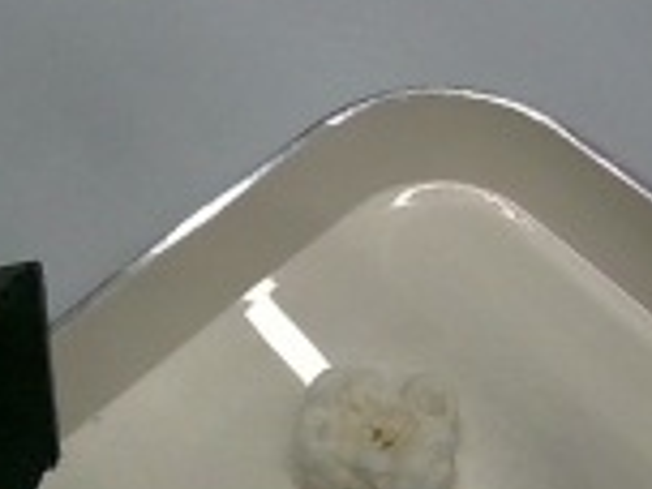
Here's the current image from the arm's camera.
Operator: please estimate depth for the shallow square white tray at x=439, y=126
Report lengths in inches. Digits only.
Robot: 6.4
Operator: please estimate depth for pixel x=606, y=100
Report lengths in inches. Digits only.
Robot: 7.0
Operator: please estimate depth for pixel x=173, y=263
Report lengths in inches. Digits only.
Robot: 6.0
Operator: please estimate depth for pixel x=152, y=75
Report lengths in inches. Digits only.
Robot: 7.7
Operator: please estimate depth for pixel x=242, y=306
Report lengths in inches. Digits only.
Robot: 6.4
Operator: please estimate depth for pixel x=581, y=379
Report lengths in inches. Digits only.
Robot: 5.8
